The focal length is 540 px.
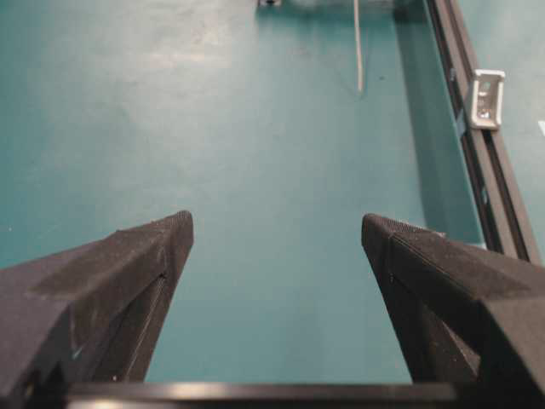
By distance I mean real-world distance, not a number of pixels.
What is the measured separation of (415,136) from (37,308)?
1.199 feet

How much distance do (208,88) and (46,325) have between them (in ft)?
1.268

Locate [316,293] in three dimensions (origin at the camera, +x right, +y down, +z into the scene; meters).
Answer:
(0.031, 0.054, 0.319)

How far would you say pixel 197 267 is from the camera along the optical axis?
330mm

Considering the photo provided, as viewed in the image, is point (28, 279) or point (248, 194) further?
point (248, 194)

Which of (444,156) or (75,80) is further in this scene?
(75,80)

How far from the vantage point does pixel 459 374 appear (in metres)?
0.111

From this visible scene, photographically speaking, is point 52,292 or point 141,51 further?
point 141,51

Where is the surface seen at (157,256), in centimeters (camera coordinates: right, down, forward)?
(-2.6, 1.3, 13.2)

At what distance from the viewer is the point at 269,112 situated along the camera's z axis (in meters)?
0.432

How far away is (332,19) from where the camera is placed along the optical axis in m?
0.529

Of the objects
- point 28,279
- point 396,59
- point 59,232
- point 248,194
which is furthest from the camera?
point 396,59

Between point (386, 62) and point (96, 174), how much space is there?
0.879 feet

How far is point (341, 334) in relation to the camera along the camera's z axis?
0.302m

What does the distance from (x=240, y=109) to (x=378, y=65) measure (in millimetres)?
136

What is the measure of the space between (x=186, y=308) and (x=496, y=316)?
0.795ft

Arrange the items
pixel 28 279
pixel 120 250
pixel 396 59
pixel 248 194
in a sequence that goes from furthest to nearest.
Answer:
pixel 396 59
pixel 248 194
pixel 120 250
pixel 28 279

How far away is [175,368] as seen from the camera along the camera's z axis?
0.287 meters

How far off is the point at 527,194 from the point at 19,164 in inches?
14.11

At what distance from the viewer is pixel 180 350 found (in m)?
0.294

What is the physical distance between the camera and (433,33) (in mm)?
480

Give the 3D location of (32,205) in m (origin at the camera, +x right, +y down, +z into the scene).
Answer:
(-0.153, 0.003, 0.360)

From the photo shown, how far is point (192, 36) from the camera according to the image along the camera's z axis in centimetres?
50.7
